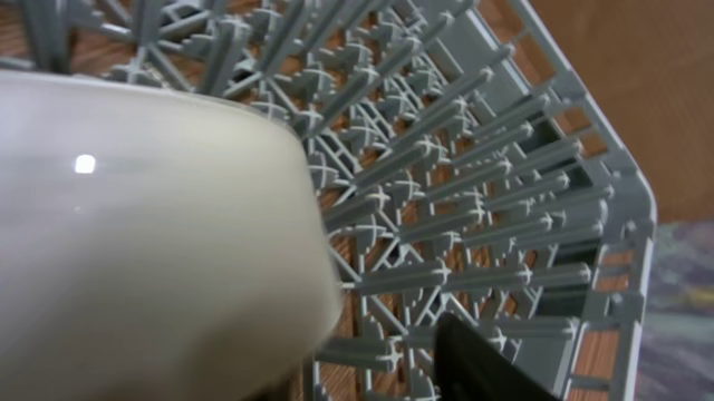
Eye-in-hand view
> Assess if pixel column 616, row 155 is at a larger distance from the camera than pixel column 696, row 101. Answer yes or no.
no
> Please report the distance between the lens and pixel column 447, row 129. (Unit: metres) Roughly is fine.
0.33 meters
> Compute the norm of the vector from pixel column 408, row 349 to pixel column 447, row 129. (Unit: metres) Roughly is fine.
0.19 meters
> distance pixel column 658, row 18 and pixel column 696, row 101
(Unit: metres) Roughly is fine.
0.11 meters
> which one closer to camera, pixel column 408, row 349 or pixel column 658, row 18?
pixel column 408, row 349
